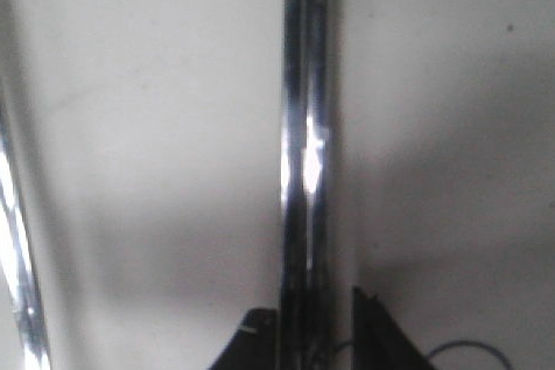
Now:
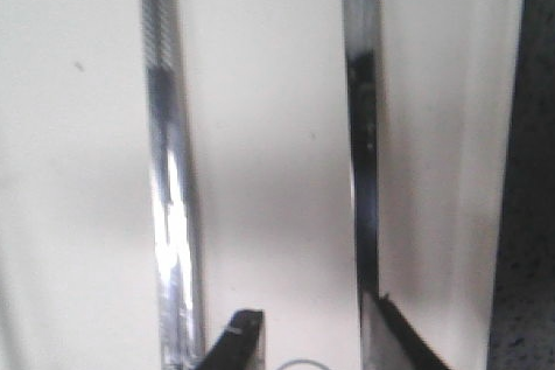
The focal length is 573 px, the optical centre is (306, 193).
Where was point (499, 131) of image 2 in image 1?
out of view
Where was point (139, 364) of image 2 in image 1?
hidden
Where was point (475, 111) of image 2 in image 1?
out of view
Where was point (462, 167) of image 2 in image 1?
out of view
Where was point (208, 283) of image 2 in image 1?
[341, 238]
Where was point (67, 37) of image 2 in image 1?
out of view
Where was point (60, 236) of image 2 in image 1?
[140, 171]
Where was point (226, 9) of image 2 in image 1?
out of view
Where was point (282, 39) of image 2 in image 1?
out of view
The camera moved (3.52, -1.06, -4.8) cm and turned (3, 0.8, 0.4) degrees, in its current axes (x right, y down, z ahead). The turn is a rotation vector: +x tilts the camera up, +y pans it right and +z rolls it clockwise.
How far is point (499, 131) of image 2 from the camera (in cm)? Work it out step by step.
Match in image 1: out of view, so can't triangulate
Depth by eye: about 15.7 cm
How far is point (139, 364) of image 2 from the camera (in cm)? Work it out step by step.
Match in image 1: hidden, so can't triangulate
Depth by eye: about 17.7 cm
